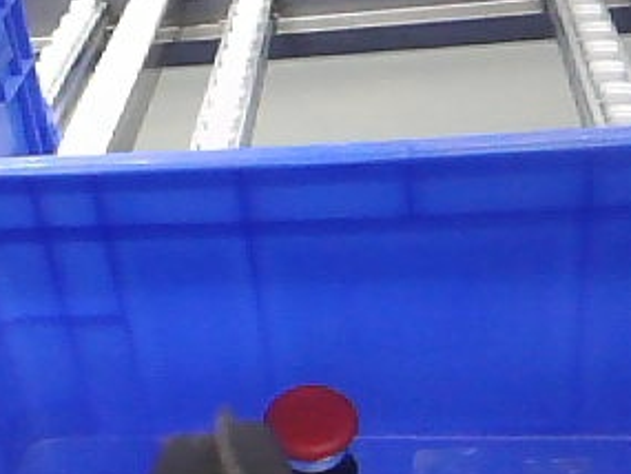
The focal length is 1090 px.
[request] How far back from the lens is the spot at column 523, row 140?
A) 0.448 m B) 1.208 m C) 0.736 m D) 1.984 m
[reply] A
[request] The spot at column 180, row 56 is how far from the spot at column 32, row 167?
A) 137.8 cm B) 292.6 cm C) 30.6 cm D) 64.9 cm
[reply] D
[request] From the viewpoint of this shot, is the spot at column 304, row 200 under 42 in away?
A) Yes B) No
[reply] A
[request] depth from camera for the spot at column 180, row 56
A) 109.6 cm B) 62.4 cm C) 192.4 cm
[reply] A
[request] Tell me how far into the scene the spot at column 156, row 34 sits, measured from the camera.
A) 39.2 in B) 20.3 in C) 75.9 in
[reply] A
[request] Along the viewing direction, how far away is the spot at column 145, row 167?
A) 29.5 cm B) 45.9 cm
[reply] B
